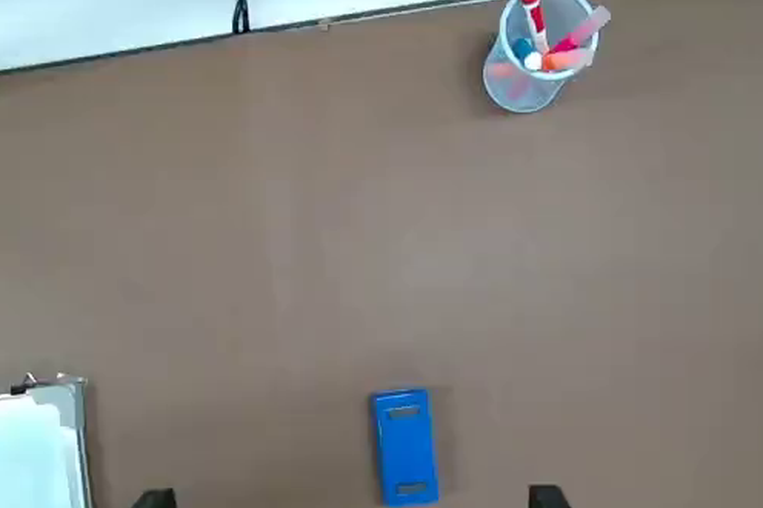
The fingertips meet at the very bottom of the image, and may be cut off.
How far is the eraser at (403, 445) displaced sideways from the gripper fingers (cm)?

Right 1.9 cm.

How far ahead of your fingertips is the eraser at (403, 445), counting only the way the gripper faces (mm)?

398 mm.

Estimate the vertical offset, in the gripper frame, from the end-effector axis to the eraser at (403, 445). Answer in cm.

Down 14.9 cm.

